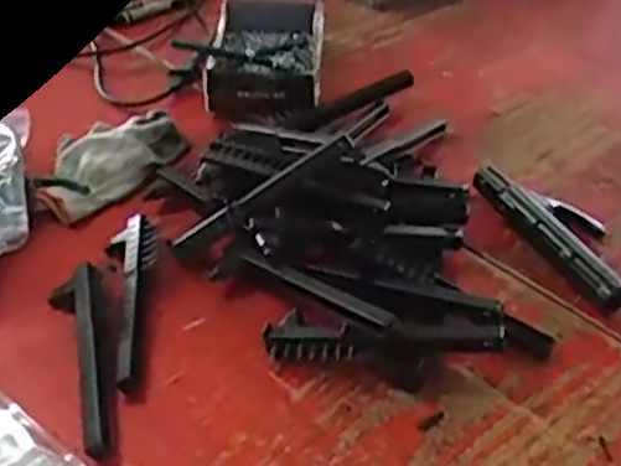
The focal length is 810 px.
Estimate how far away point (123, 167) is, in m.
0.781
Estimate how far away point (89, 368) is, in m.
0.584
